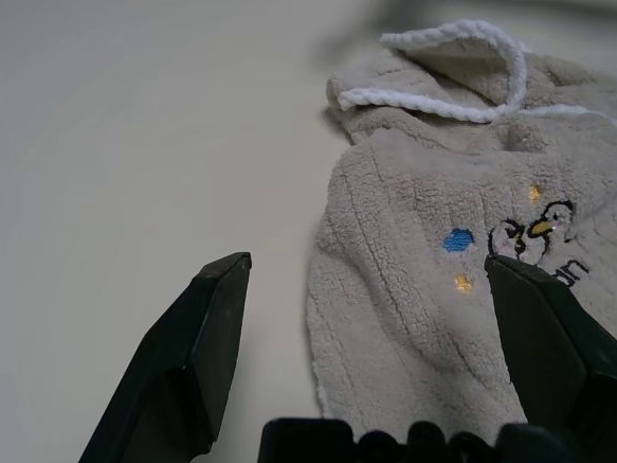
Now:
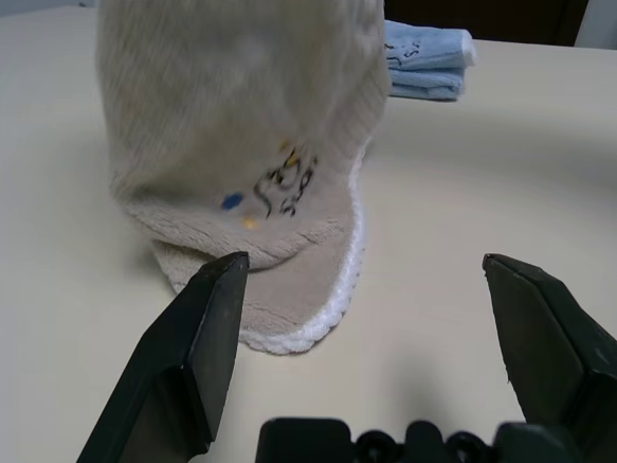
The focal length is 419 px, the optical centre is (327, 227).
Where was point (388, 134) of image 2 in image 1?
[344, 6]
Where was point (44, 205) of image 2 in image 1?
[80, 82]
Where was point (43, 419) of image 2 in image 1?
[132, 184]
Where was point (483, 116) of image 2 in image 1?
out of view
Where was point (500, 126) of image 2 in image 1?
out of view
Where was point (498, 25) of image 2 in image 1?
out of view
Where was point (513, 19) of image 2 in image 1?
out of view
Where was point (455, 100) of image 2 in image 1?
out of view
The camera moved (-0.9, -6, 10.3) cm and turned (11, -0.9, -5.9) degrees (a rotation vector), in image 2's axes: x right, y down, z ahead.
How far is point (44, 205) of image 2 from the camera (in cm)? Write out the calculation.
In image 1: (80, 82)
Lens distortion: small
Without the rotation = (80, 82) rotated by (-11, 0.9, 5.9) degrees = (112, 146)
Shift in x = 112 − 44 = 68 px
Pixels from centre = 112 − 327 = -215 px
Depth = (focal length × move right − pixels from centre × move ahead) ÷ shift = (419 × (-0.9) − (-215) × 10.3) ÷ 68 = (-377.1 − (-2214.5)) ÷ 68 = 1837.4 ÷ 68 = 27.0 cm
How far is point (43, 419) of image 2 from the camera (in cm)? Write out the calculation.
In image 1: (132, 184)
Lens distortion: small
Without the rotation = (132, 184) rotated by (-11, 0.9, 5.9) degrees = (142, 245)
Shift in y = 245 − 419 = -174 px
Pixels from centre = 245 − 227 = 18 px
Depth = (focal length × move down − pixels from centre × move ahead) ÷ shift = (419 × (-6) − 18 × 10.3) ÷ (-174) = (-2514 − 185.4) ÷ (-174) = -2699.4 ÷ (-174) = 15.5 cm
